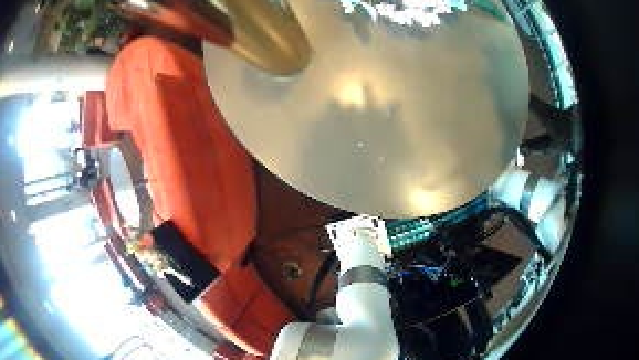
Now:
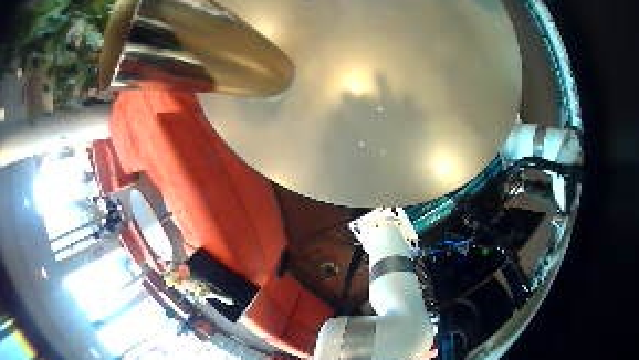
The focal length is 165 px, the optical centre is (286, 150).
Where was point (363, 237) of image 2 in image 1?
[339, 242]
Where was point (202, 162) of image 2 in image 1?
[190, 133]
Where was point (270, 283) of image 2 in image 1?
[232, 272]
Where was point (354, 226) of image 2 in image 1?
[332, 228]
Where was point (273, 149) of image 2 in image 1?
[268, 131]
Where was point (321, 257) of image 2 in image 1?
[287, 256]
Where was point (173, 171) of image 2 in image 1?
[159, 135]
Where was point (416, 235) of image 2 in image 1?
[390, 251]
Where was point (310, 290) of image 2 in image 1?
[269, 286]
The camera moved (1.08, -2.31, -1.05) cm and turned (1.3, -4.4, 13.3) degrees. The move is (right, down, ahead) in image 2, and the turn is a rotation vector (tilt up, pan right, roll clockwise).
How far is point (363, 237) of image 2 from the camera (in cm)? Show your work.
In image 1: (339, 242)
Lens distortion: too large to triangulate
Depth by eye ≈ 36.8 cm
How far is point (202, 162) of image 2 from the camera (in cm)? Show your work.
In image 1: (190, 133)
Lens distortion: too large to triangulate
Depth by eye ≈ 77.7 cm
